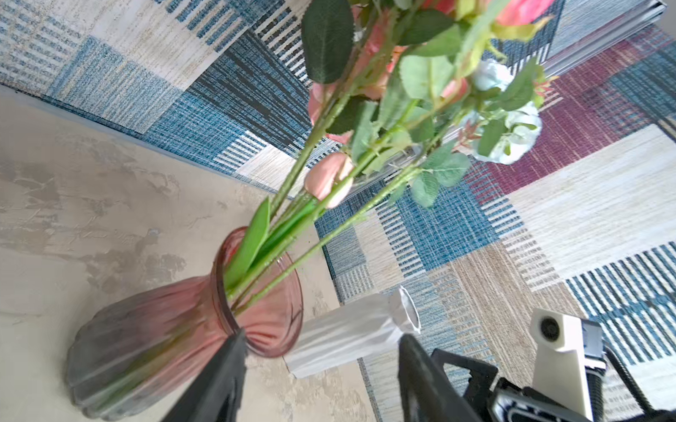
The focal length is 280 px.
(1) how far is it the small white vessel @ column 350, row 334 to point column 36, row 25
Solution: 56.0 centimetres
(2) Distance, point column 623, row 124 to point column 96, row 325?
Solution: 96.4 centimetres
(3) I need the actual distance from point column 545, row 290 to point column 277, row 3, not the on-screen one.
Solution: 74.0 centimetres
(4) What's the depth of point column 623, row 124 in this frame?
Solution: 63.8 centimetres
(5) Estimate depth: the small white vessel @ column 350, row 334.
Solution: 48.2 centimetres
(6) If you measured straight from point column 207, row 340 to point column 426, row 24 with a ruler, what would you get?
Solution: 26.1 centimetres
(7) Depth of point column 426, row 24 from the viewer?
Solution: 16.9 centimetres
